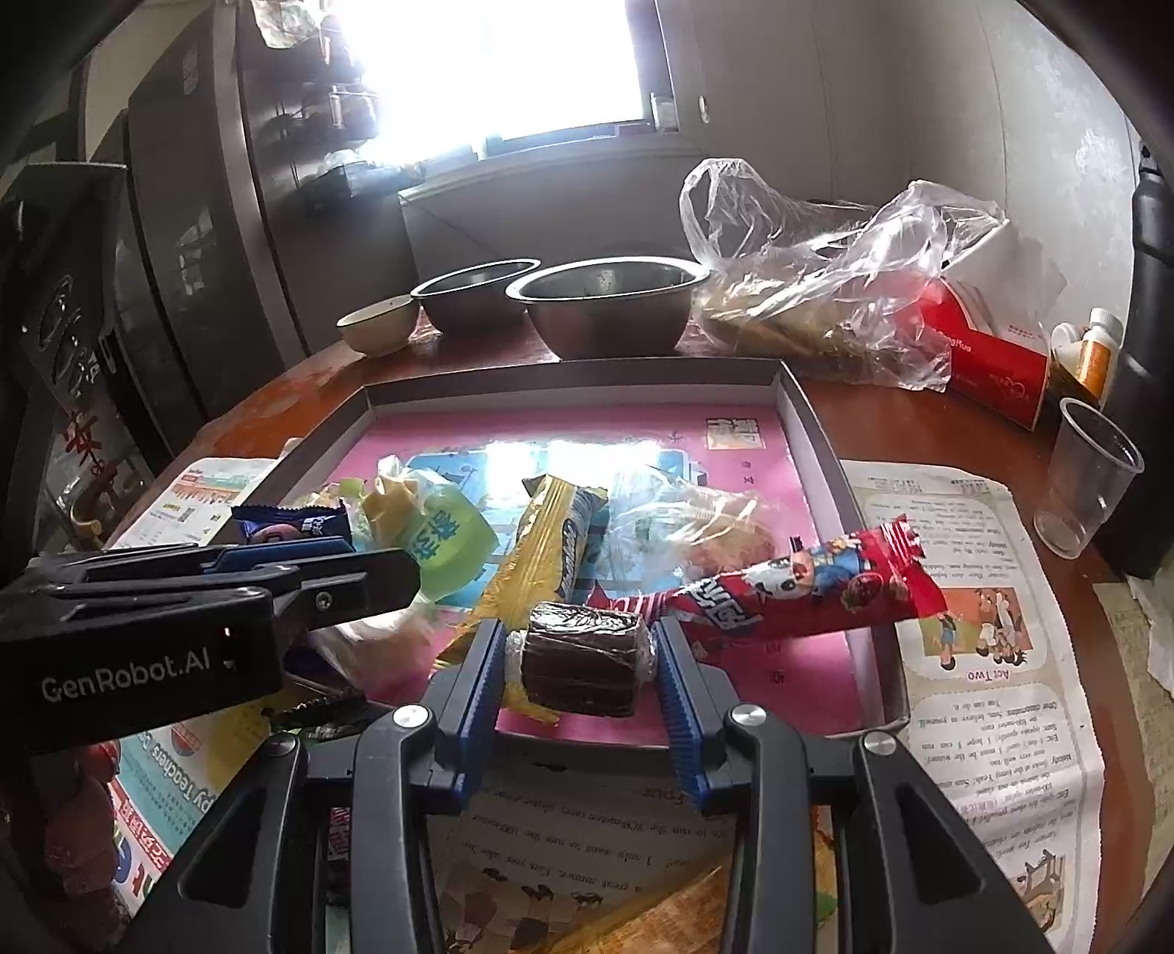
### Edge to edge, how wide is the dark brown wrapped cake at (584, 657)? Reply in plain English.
The span of the dark brown wrapped cake at (584, 657) from edge to edge is 3 centimeters.

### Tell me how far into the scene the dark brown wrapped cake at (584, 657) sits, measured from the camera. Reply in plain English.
Along the camera's viewing axis, the dark brown wrapped cake at (584, 657) is 10 centimeters out.

